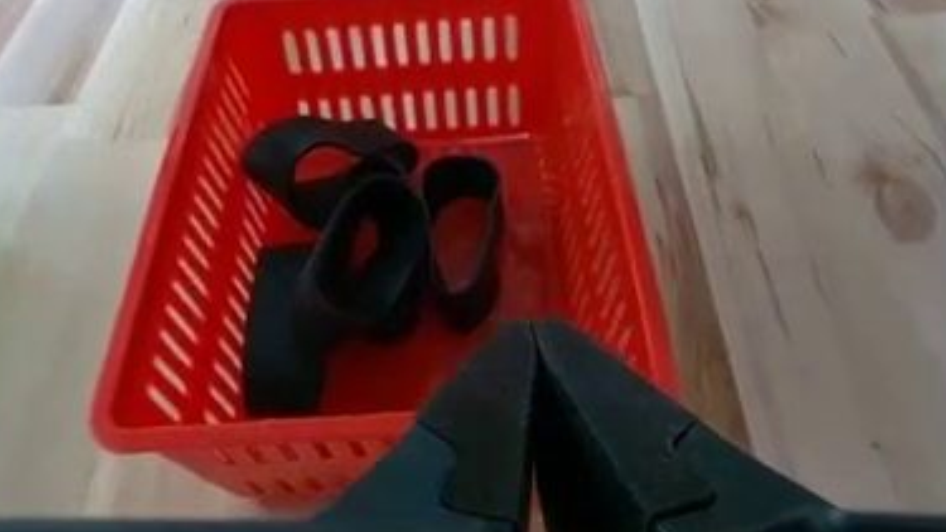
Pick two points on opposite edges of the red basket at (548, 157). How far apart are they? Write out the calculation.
Physical span ≈ 11.6 cm
Edges: (126, 287), (623, 163)
Span in the image = sqrt((623 - 126)^2 + (287 - 163)^2) = 512 px
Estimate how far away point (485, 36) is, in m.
0.260
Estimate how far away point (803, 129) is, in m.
0.279
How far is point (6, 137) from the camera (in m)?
0.304
